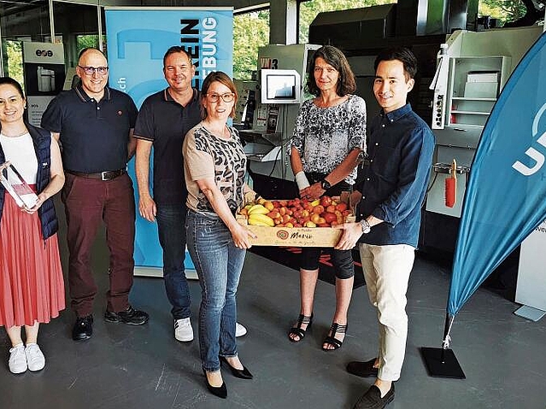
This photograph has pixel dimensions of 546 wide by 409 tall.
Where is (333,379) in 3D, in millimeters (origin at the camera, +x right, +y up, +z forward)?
(320, -927, 2840)

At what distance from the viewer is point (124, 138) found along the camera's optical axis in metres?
3.17

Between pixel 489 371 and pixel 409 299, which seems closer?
pixel 489 371

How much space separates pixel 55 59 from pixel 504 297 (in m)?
7.95

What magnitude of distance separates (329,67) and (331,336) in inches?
61.3

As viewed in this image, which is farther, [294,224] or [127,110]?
[127,110]

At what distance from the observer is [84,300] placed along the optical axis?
327cm

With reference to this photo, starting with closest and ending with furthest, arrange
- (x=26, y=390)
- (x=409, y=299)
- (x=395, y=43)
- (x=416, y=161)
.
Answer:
(x=416, y=161), (x=26, y=390), (x=409, y=299), (x=395, y=43)

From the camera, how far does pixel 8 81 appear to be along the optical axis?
2572 millimetres

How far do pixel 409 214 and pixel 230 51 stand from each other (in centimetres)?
216

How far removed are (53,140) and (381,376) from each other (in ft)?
6.78

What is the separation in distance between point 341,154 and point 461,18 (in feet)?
8.99

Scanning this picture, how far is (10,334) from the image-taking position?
9.35ft

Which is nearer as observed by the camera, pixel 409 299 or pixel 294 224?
pixel 294 224

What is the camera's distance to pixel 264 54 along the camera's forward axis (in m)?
6.56

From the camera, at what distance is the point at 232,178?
96.6 inches

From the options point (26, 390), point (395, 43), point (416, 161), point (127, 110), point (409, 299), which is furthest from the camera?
point (395, 43)

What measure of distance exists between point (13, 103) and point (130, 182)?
35.3 inches

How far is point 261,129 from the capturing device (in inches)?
256

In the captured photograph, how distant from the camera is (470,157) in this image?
4327 millimetres

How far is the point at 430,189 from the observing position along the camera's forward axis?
15.3 feet

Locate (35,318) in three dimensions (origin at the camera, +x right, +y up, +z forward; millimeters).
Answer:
(-1264, -605, 2811)

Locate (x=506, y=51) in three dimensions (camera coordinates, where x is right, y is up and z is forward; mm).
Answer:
(1781, 1168, 4138)
